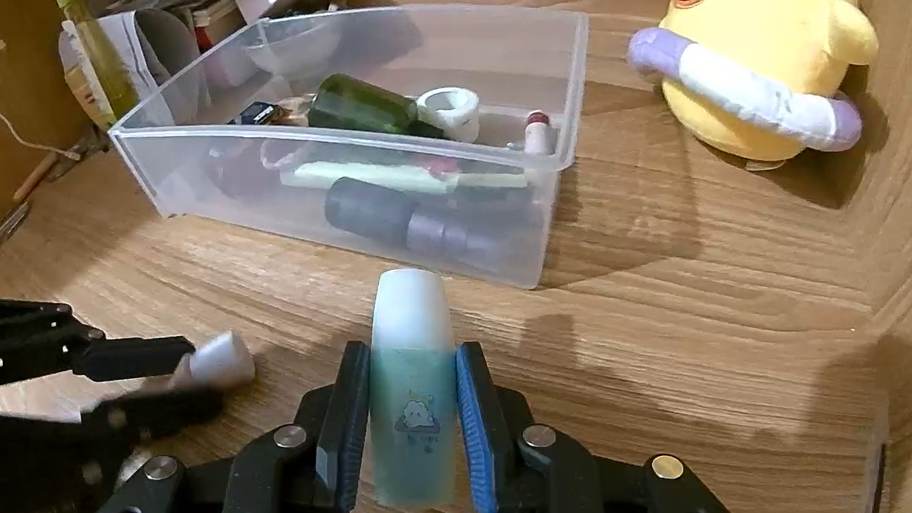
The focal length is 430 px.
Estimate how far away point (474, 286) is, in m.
0.189
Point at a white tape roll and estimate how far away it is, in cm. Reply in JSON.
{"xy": [448, 109], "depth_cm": 25.5}
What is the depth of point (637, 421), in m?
0.133
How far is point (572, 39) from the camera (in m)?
0.226
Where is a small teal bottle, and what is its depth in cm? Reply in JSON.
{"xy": [414, 383], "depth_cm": 11.1}
